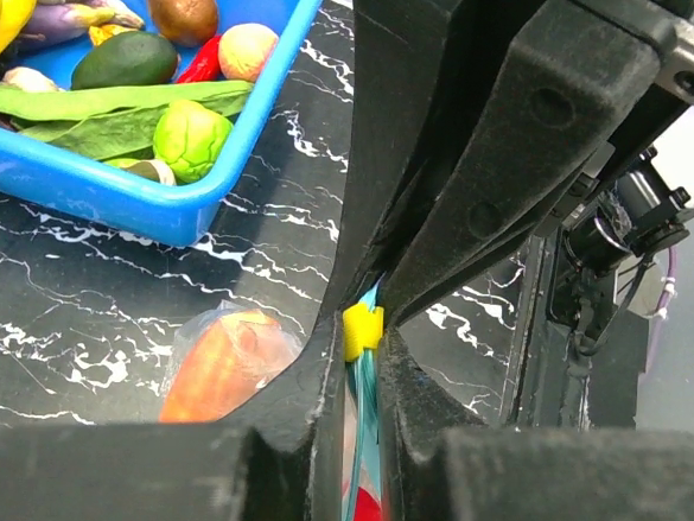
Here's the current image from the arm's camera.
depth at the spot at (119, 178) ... 13 in.
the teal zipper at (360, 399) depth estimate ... 5 in.
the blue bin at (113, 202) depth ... 15 in.
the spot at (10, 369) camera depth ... 15 in.
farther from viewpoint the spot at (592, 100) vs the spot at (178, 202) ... The spot at (178, 202).
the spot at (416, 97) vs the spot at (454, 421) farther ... The spot at (416, 97).
